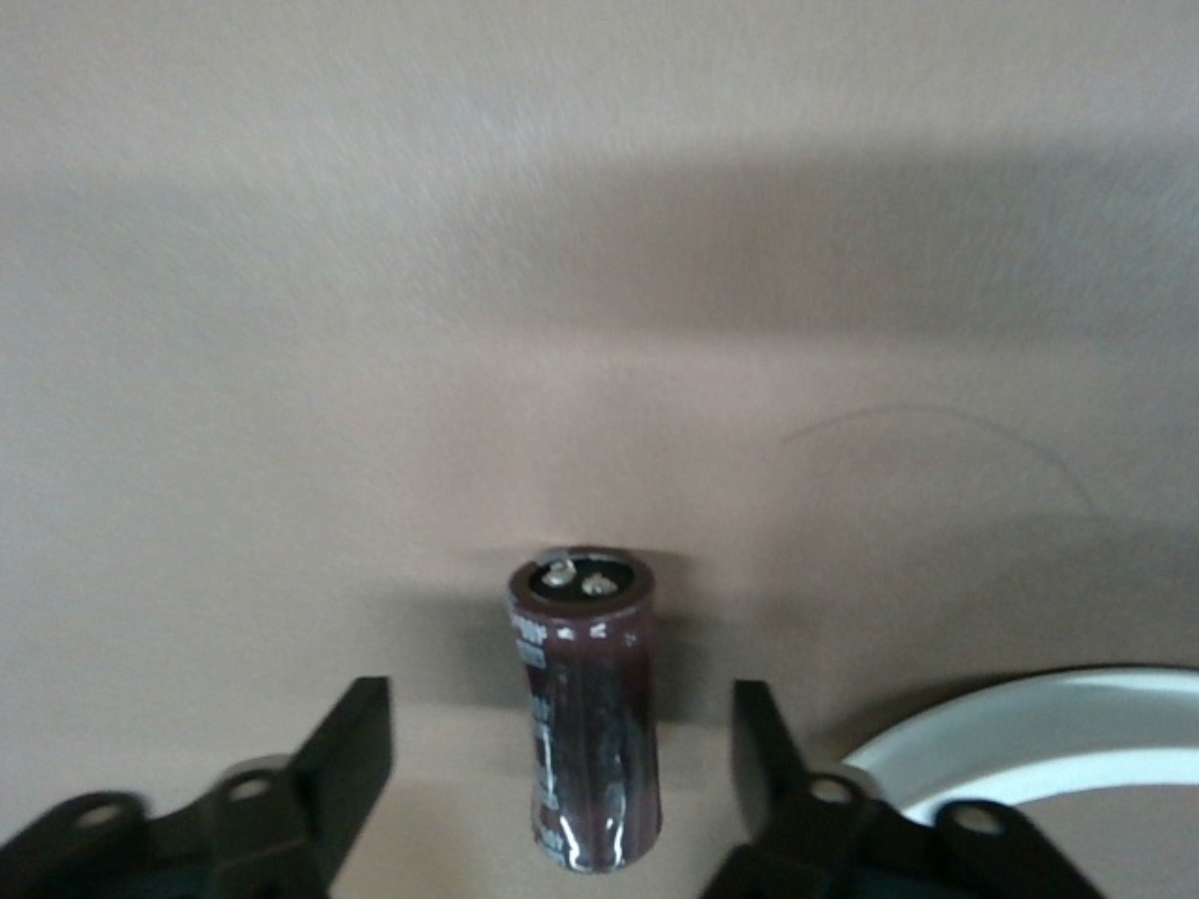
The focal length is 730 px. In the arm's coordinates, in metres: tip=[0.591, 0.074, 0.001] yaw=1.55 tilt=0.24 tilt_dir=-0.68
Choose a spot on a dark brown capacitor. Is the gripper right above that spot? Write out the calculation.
Dark brown capacitor: pixel (587, 705)
Where the gripper would land: (559, 731)
Error right in the image ≈ 0.010 m
Error up in the image ≈ 0.019 m
Image right, in the arm's axes = (cos(yaw), sin(yaw)) = (cos(1.55), sin(1.55)) = (0.021, 1.000)
Image up, in the arm's axes = (-sin(yaw), cos(yaw)) = (-1.000, 0.021)
Move = error right × image right + error up × image up = 0.010 × (0.021, 1.000) + 0.019 × (-1.000, 0.021) = (-0.019, 0.010) m
Goal = tip + move = (0.591, 0.074) + (-0.019, 0.010) = (0.572, 0.084) m
Length of the move = √((-0.019)² + 0.010²) = 0.021 m
Lined up (within 0.02 m)? 0.021 ≥ 0.02, so no
